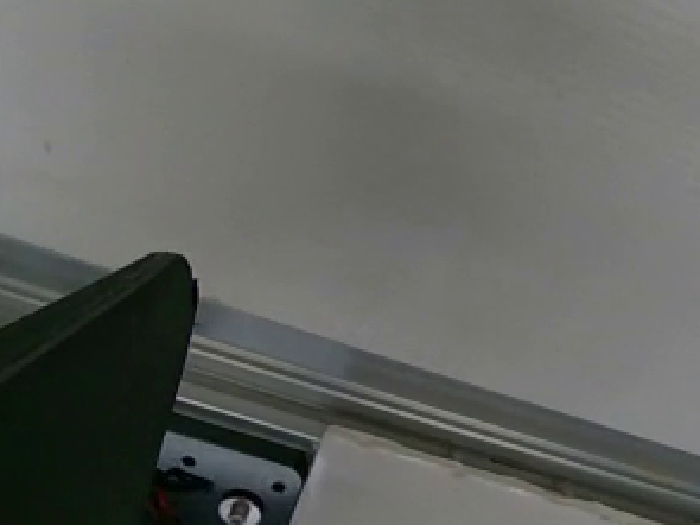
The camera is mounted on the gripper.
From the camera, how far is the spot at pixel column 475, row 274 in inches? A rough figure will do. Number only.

14

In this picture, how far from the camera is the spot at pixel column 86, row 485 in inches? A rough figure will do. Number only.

5

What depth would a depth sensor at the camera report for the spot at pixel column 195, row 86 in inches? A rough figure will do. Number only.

13

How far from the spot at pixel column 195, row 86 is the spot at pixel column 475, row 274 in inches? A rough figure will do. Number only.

5

